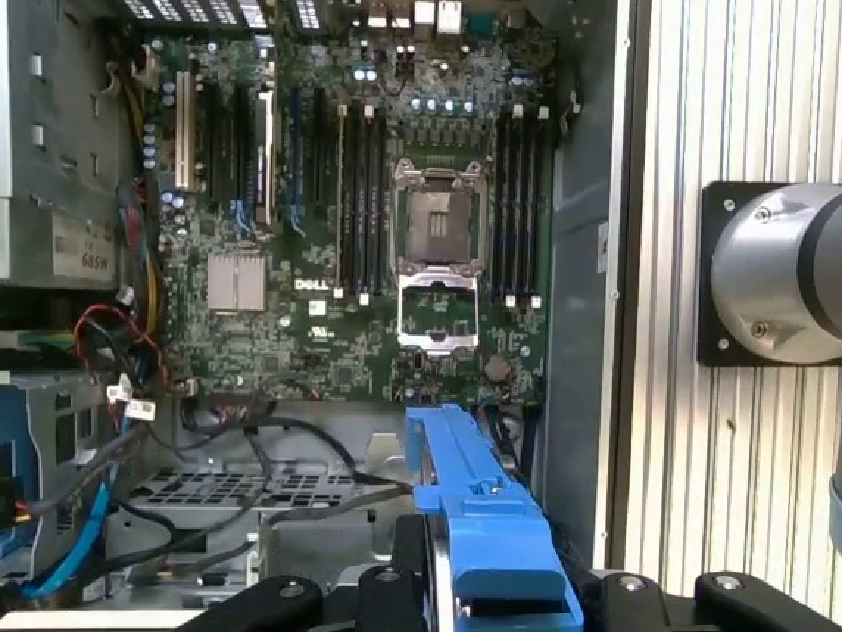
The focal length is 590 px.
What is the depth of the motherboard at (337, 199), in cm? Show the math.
Physical size ≈ 30.8 cm
Endpoints: (159, 194), (550, 207)
Size in pixels = √((550 - 159)² + (207 - 194)²) = 391 px
Distance from the camera = focal length · physical size / size in pixels = 590 · 30.8 / 391 = 46.5 cm
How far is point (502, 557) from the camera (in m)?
0.108
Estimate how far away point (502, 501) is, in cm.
12.9
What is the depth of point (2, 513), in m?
0.397
